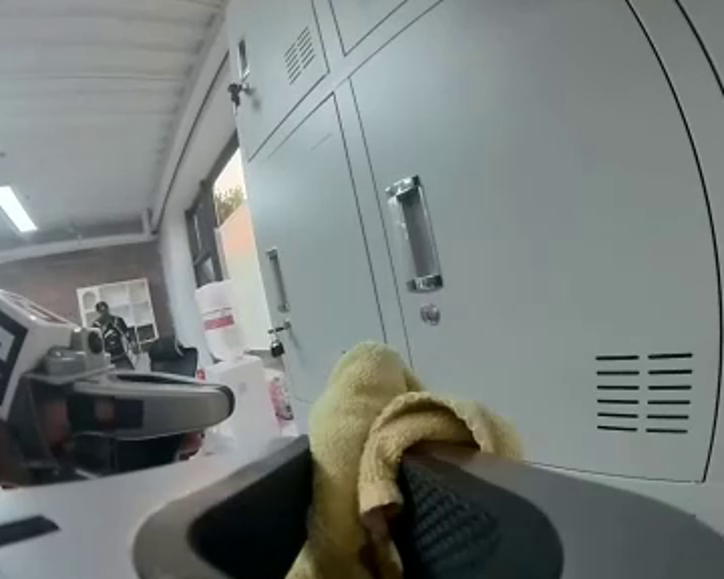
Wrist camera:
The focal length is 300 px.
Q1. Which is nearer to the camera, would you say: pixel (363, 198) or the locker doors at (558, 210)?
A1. locker doors at (558, 210)

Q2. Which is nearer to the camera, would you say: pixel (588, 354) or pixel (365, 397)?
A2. pixel (365, 397)

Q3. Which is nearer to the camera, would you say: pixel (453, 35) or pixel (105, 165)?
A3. pixel (453, 35)

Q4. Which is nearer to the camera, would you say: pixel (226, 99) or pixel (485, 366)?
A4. pixel (485, 366)

